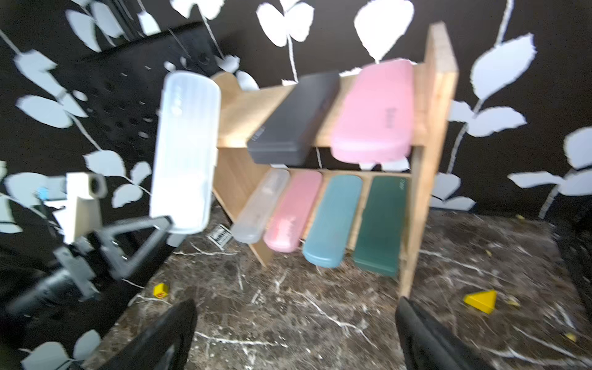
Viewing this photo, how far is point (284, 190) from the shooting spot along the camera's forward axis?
20.27 inches

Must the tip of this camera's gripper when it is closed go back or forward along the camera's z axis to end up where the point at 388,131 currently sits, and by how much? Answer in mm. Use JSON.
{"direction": "forward", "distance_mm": 96}

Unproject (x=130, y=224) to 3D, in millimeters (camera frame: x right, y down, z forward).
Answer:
(-200, 40, 255)

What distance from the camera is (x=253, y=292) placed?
0.601m

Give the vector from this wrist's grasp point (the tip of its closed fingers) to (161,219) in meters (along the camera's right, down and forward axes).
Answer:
(-0.170, -0.016, 0.172)

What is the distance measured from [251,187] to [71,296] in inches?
14.26

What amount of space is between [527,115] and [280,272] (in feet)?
2.180

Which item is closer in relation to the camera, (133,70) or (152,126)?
(133,70)

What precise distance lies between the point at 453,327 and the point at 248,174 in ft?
1.806

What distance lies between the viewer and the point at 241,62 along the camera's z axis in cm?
58.3

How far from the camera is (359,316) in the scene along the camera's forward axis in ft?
1.614

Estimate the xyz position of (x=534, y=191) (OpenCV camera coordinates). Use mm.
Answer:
(595, 2, 510)

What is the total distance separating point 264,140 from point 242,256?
1.831 ft

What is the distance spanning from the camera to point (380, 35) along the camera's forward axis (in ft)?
1.400

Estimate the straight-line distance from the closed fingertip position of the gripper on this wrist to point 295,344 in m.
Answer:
0.484

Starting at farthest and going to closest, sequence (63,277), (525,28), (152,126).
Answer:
(152,126), (525,28), (63,277)

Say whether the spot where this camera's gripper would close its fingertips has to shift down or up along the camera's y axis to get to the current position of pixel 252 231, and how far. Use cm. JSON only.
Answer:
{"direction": "down", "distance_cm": 3.2}

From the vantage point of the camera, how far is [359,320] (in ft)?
1.591

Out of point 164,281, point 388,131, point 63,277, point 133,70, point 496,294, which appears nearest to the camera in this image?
point 388,131

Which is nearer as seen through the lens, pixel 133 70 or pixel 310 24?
pixel 310 24

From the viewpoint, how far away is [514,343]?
394 mm

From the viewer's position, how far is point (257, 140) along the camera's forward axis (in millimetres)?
227

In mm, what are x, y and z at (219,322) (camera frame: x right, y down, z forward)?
(-201, 337, 567)

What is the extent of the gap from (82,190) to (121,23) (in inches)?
26.30

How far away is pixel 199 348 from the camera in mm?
536

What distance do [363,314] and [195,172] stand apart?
47.1 cm

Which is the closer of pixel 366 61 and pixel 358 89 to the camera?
pixel 358 89
